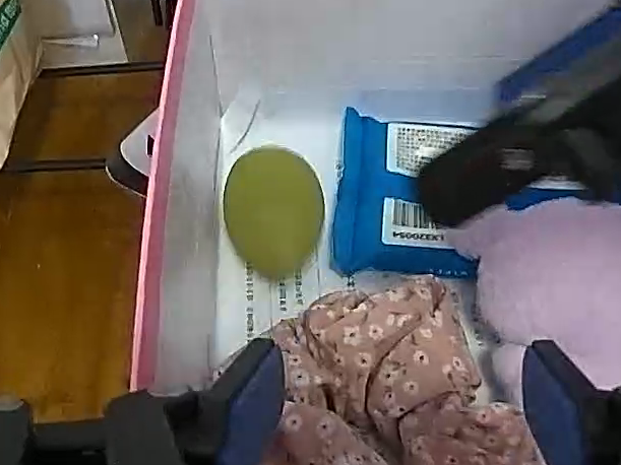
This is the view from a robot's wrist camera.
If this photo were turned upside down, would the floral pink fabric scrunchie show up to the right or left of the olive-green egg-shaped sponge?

left

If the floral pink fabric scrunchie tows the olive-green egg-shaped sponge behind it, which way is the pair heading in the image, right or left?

right

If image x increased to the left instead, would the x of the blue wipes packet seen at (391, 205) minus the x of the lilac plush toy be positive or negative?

positive

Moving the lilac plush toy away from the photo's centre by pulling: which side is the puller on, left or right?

right

